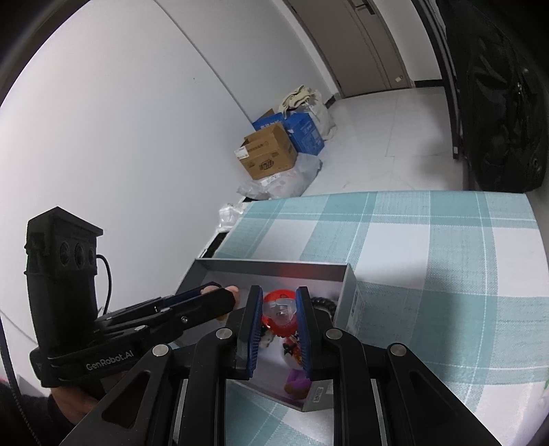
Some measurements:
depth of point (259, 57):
1.16 meters.
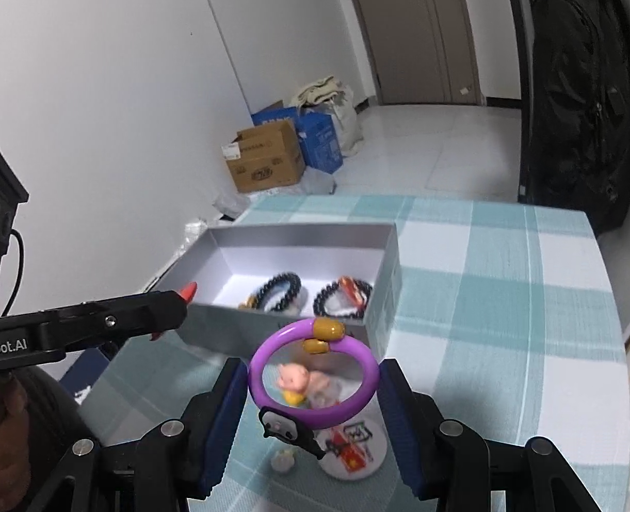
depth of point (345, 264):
0.27 meters.
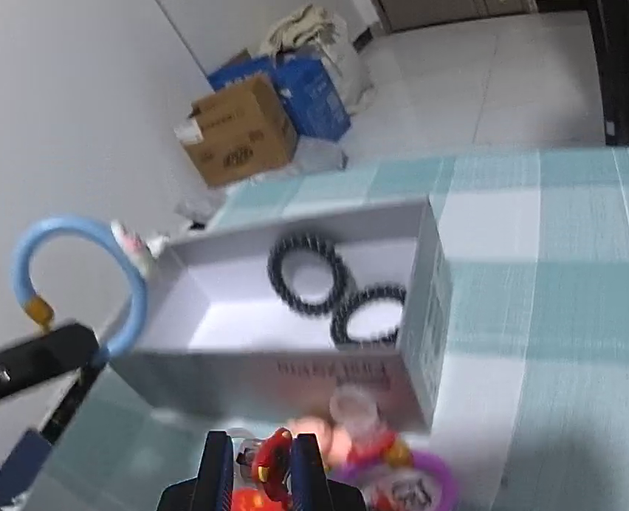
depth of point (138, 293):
0.16 meters.
